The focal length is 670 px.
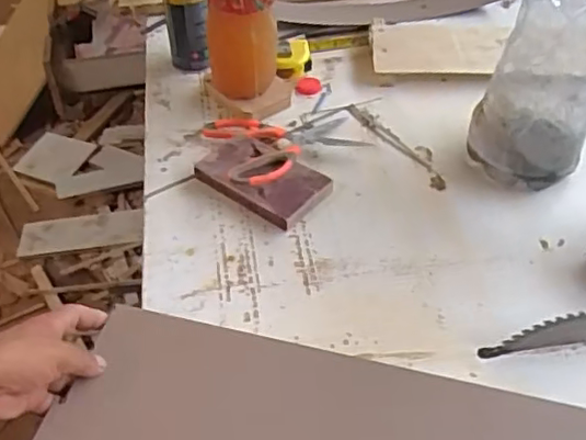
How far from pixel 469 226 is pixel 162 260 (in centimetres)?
31.6

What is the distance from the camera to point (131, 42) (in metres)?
1.615

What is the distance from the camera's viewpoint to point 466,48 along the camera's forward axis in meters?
0.911

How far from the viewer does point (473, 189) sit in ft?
2.462

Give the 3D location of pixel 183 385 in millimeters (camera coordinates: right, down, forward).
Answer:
(-90, 135, 548)

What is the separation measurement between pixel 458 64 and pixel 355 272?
0.374 metres

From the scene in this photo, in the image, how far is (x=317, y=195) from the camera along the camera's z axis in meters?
0.719

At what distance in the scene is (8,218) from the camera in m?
1.794

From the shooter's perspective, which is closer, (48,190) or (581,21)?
(581,21)

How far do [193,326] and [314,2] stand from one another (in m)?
0.632

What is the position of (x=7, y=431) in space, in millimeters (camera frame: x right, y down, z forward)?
(-582, 430, 1334)

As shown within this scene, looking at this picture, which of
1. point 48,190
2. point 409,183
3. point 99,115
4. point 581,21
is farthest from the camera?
point 99,115

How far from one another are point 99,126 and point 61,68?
566 mm

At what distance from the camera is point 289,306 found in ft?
2.079

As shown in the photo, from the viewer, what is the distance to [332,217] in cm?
71.4

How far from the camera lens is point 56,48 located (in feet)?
4.987

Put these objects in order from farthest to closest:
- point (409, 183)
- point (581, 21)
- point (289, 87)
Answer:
1. point (289, 87)
2. point (409, 183)
3. point (581, 21)

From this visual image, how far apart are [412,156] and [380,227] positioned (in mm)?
128

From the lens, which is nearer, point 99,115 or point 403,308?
point 403,308

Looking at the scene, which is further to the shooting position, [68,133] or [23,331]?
[68,133]

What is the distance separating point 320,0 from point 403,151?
0.360 m

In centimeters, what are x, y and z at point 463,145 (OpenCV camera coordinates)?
(19.4, -8.6, 78.2)

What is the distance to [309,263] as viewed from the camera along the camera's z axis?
0.666 meters
